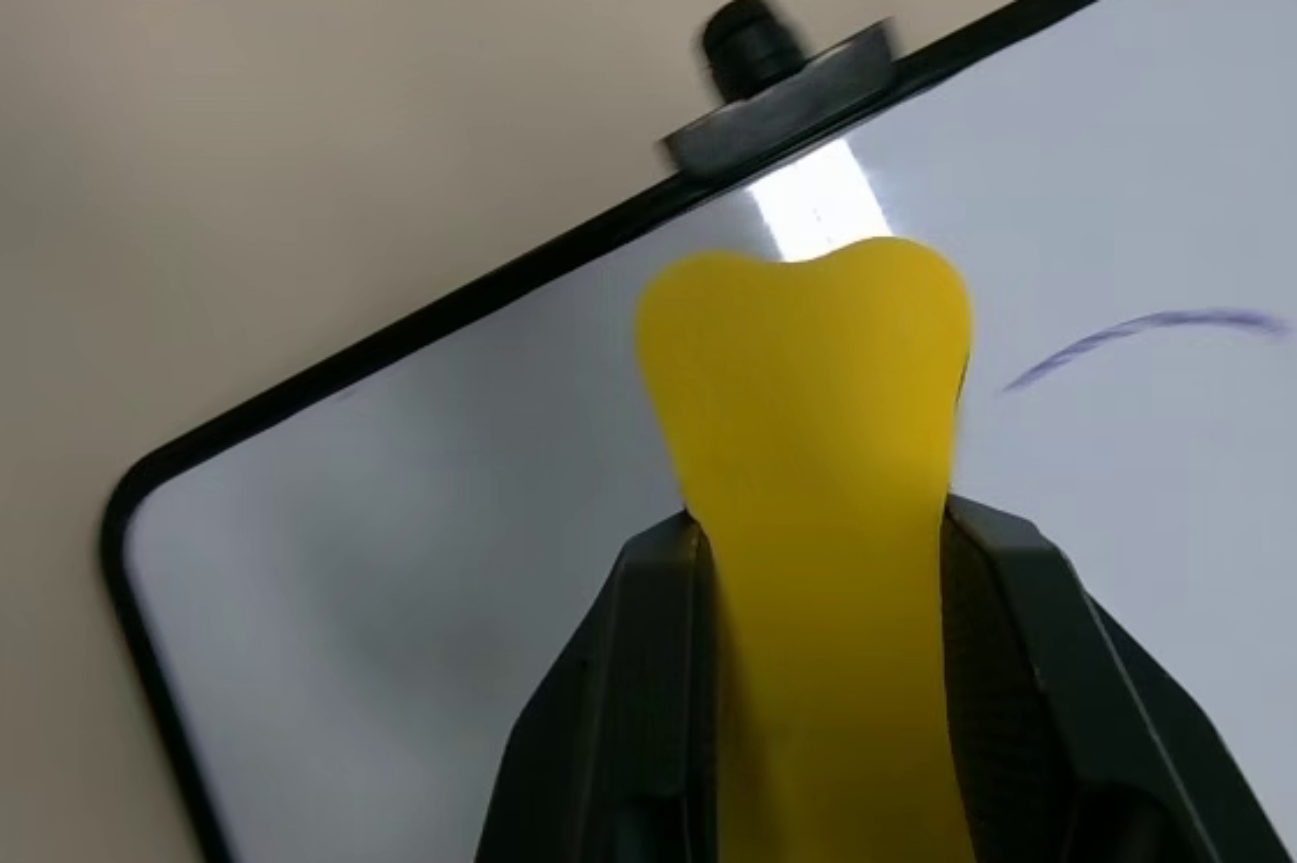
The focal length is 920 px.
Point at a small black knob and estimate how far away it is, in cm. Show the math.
Pixel: (750, 45)
Endpoints: (711, 64), (787, 26)
Apparent size = √((787 - 711)² + (64 - 26)²) = 85 px
Actual size ≈ 1.0 cm
Depth = focal length · actual size / apparent size = 920 · 1.0 / 85 = 10.8 cm
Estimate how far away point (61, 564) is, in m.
0.116
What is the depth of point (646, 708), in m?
0.067
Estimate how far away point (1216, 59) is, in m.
0.103
